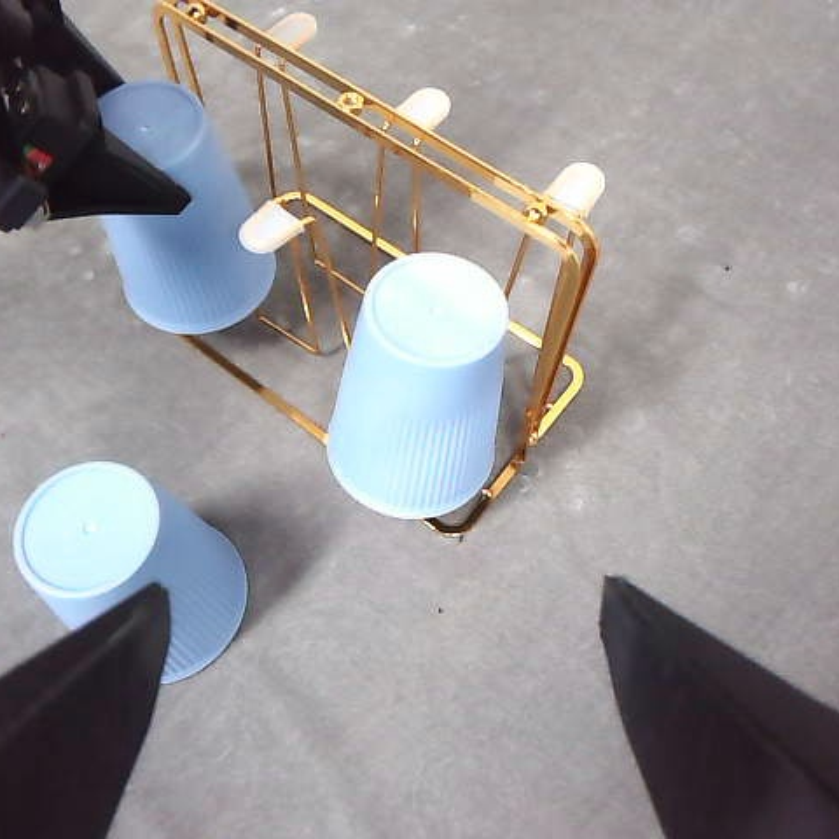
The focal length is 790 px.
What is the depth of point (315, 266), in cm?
49.6
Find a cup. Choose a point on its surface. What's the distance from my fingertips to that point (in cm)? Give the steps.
Where the fingertips would meet: pixel (390, 606), depth: about 12.3 cm
Cup: pixel (415, 418), depth: about 30.6 cm
Ahead = object depth - fingertip depth = 30.6 - 12.3 = 18.3 cm
Right of the fingertips: about 1.1 cm
Down from the fingertips: about -2.9 cm
Straight-line distance = sqrt(ahead^2 + right^2 + down^2) = sqrt(18.3^2 + 1.1^2 + (-2.9)^2) = 18.6 cm
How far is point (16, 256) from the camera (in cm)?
50.4
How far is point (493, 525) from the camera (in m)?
0.412
